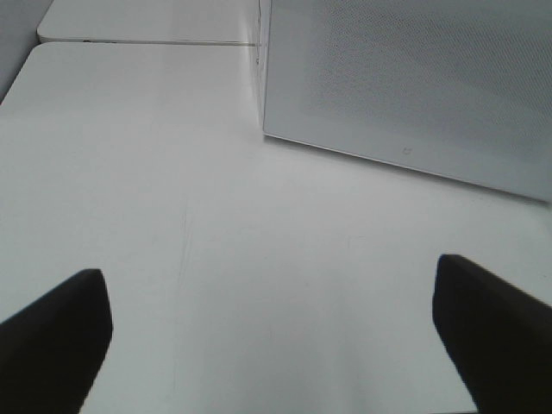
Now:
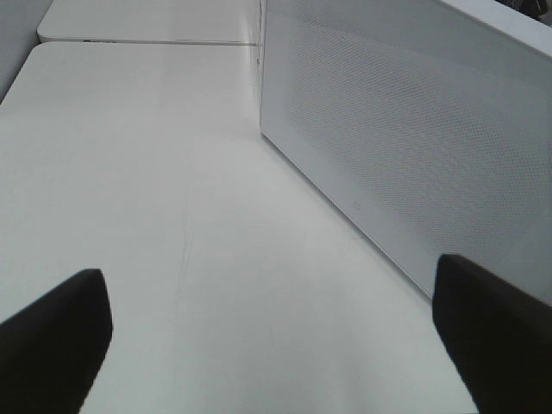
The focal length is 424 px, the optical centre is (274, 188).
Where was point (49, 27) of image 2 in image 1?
[49, 26]
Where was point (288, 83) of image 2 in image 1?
[287, 83]
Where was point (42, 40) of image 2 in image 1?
[42, 40]
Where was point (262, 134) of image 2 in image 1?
[265, 135]
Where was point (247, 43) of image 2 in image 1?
[246, 43]
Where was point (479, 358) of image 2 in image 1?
on the gripper
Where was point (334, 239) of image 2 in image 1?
[333, 239]
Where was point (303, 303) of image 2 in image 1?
[302, 303]
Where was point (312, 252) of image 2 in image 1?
[311, 252]
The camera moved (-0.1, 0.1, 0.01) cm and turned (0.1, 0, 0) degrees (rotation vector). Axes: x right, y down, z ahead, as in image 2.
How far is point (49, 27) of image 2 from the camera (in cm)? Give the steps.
Same point in image 1: (49, 26)
Lens distortion: small
With the camera's turn undone = (49, 26) rotated by (-0.1, 0, 0) degrees = (49, 27)
Disparity in x = 49 - 49 = 0 px, too small to triangulate
Depth ≈ 70.2 cm
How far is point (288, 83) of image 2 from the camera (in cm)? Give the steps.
Same point in image 1: (287, 83)
Lens distortion: small
With the camera's turn undone = (287, 83) rotated by (-0.1, 0, 0) degrees = (287, 84)
Disparity in x = 287 - 288 = -1 px, too small to triangulate
Depth ≈ 44.2 cm
